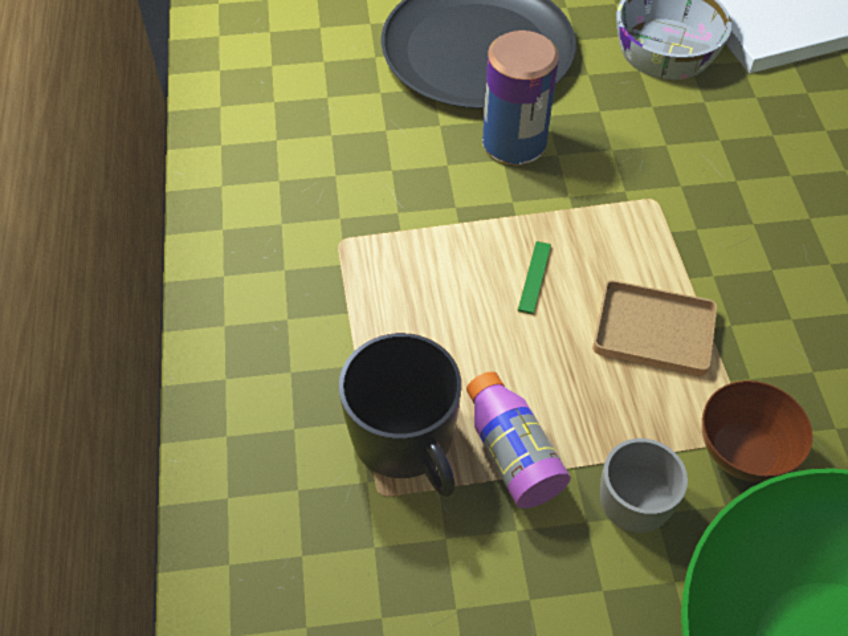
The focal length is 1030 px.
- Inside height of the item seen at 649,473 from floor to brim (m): 0.037
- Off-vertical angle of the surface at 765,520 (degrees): 44
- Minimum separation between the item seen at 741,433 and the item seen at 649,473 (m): 0.028
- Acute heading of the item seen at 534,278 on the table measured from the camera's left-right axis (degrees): 75
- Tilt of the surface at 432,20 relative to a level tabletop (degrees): 2
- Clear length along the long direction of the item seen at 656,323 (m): 0.098
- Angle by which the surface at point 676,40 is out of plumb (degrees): 90
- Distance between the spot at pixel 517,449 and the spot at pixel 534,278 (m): 0.206
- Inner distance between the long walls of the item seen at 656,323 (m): 0.073
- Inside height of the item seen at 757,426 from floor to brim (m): 0.038
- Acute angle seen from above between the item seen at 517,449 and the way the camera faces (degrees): 25
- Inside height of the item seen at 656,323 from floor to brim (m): 0.010
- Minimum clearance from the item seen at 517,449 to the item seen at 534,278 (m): 0.089
